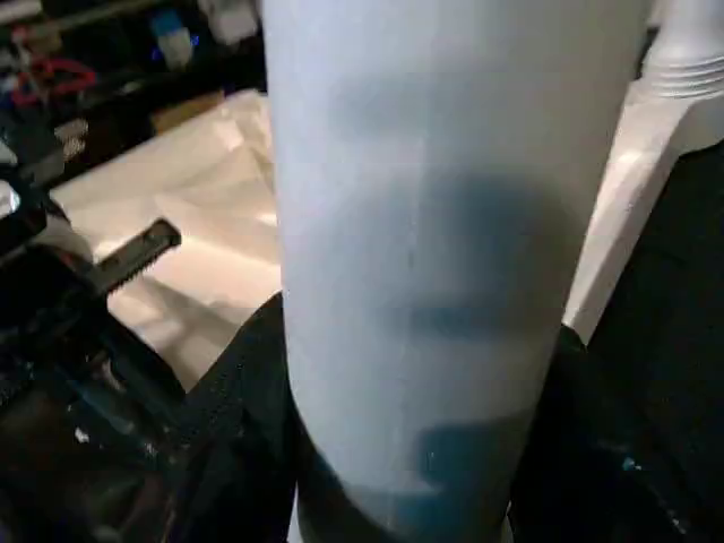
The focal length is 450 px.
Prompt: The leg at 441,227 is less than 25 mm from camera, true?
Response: no

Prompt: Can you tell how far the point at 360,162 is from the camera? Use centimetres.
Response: About 4.9 cm from the camera.

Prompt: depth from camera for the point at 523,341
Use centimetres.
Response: Around 6.0 cm.

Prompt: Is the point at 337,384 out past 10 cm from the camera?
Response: no

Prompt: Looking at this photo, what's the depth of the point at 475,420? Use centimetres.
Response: I'd estimate 6.4 cm.

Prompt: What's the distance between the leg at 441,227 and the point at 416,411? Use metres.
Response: Estimated: 0.027 m.

